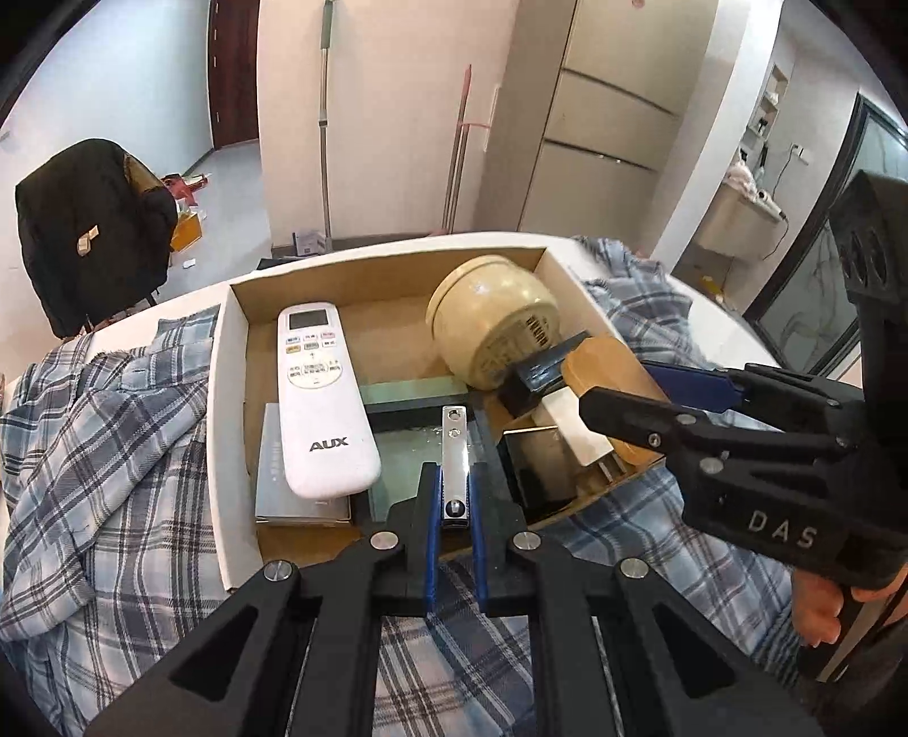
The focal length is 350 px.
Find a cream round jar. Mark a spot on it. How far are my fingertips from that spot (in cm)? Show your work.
Where the fingertips would meet: pixel (453, 473), depth ≈ 13.1 cm
Cream round jar: pixel (493, 322), depth ≈ 16.7 cm
Ahead = object depth − fingertip depth = 16.7 − 13.1 = 3.6 cm
Right of the fingertips ≈ 1.9 cm
Down from the fingertips ≈ -6.4 cm
Distance = √(ahead² + right² + down²) = √(3.6² + 1.9² + (-6.4)²) = 7.6 cm
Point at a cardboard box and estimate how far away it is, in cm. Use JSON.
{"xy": [227, 430], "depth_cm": 14.9}
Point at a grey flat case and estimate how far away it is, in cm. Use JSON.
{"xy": [273, 482], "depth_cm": 14.4}
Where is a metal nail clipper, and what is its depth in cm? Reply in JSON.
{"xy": [455, 454], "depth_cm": 12.4}
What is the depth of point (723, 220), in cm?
123.1
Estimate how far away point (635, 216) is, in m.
1.12
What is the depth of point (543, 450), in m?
0.17
